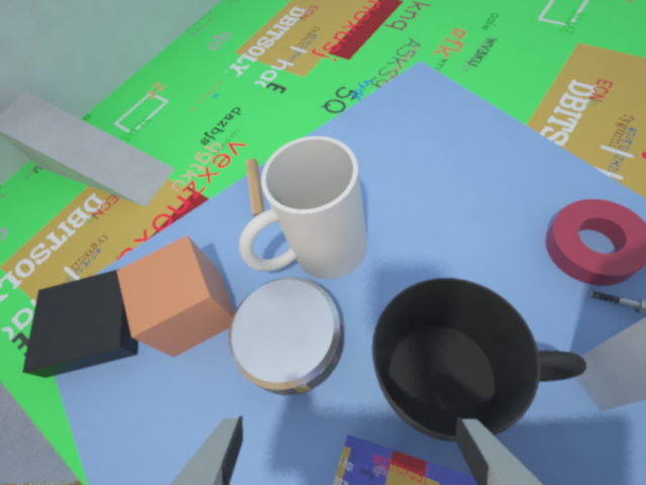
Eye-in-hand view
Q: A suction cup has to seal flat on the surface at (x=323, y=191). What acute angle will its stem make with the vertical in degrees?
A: 90 degrees
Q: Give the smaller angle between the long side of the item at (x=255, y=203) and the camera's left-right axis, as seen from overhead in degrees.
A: 79 degrees
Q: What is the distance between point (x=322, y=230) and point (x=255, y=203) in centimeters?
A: 13.1 cm
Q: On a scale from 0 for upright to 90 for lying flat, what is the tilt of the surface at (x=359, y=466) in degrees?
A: 36 degrees
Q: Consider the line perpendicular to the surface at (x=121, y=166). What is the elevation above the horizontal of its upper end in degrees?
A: 69 degrees
